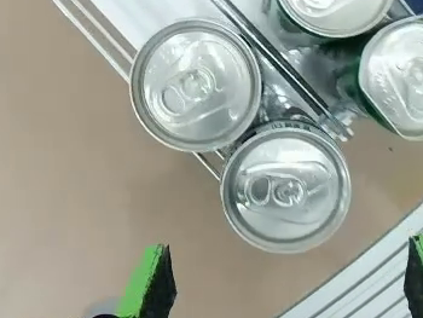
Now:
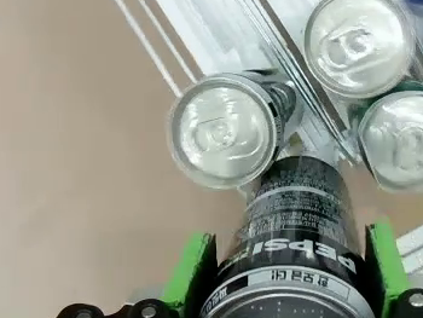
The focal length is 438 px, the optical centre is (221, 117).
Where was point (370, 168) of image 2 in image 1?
[380, 117]
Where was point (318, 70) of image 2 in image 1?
[298, 15]
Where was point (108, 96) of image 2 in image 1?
[64, 125]
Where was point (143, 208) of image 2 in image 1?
[124, 243]
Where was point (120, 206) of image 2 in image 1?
[98, 245]
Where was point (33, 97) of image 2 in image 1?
out of view
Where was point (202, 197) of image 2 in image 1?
[186, 217]
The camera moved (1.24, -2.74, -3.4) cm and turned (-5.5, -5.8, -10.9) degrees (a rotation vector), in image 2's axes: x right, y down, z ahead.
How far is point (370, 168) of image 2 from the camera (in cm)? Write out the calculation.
Match in image 1: (380, 117)
Lens distortion: too large to triangulate
Depth by eye ≈ 20.2 cm
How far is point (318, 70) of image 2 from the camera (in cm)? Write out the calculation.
Match in image 1: (298, 15)
Lens distortion: small
With the camera's turn undone = (298, 15) rotated by (5.5, 5.8, 10.9) degrees = (370, -12)
Shift in y = -12 − 70 = -82 px
Pixels from centre = -12 − 117 = -129 px
Depth = (focal length × move down − pixels from centre × move ahead) ÷ shift = (438 × (-2.74) − (-129) × (-3.4)) ÷ (-82) = (-1200.12 − 438.6) ÷ (-82) = -1638.72 ÷ (-82) = 20.0 cm
